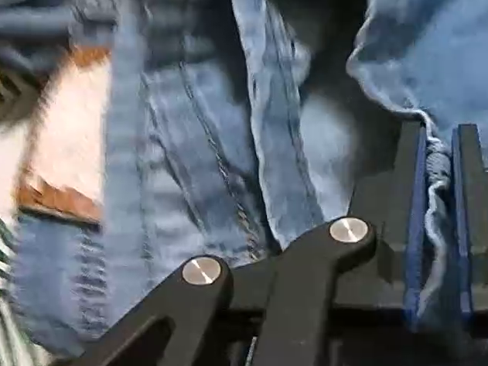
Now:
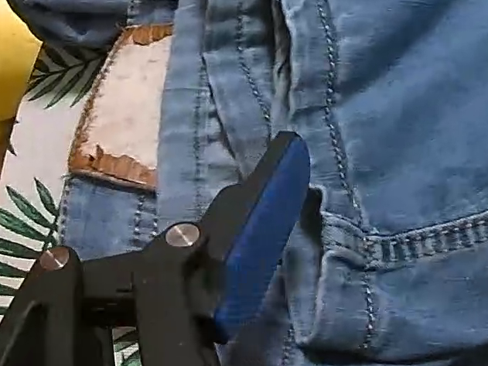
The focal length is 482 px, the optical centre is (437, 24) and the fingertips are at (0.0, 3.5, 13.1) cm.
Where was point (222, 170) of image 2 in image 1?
[167, 199]
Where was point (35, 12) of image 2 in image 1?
out of view
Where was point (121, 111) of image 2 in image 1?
[63, 141]
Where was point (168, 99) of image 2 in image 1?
[110, 125]
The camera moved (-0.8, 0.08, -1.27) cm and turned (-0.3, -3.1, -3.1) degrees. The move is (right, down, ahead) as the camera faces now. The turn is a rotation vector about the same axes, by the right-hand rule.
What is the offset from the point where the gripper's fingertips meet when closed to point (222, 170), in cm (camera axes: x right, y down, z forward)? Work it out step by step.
Match in image 1: (167, 199)
Lens distortion: too large to triangulate
Estimated depth ≈ 13.3 cm
Right of the camera ≈ -6.6 cm
Down from the camera ≈ 4.5 cm
From the fingertips = (right, down, depth) − fingertips = (-6.6, 4.5, 13.3) − (0.0, 3.5, 13.1) = (-6.6, 1.0, 0.2) cm
Between the fingers? no
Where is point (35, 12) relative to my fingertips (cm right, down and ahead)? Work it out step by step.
Match in image 1: out of view, so can't triangulate
Estimated depth ≈ 16.6 cm
Right of the camera ≈ -18.8 cm
Down from the camera ≈ -0.5 cm
From the fingertips = (right, down, depth) − fingertips = (-18.8, -0.5, 16.6) − (0.0, 3.5, 13.1) = (-18.8, -4.0, 3.5) cm
Between the fingers? no
